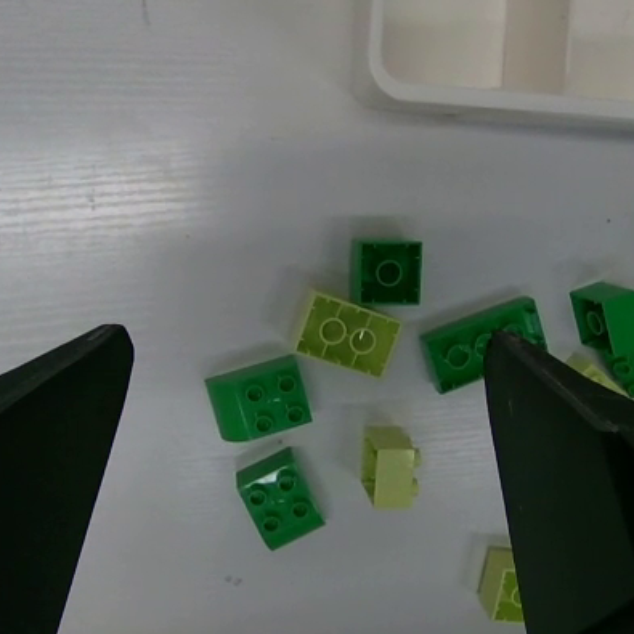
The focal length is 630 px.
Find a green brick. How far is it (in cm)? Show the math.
Location: (260, 402)
Edge pixels: (215, 413), (303, 388)
Apparent size = √((303 − 215)² + (413 − 388)²) = 91 px
Physical size ≈ 4.5 cm
Depth = focal length × physical size ÷ apparent size = 630 × 4.5 ÷ 91 = 31.2 cm
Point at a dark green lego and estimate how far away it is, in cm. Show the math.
Location: (384, 265)
Edge pixels: (352, 272), (421, 272)
Apparent size = 421 − 352 = 69 px
Physical size ≈ 3.5 cm
Depth = focal length × physical size ÷ apparent size = 630 × 3.5 ÷ 69 = 32.0 cm
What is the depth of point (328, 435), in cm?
33.5
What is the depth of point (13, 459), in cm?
9.7
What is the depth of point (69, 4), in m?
0.29
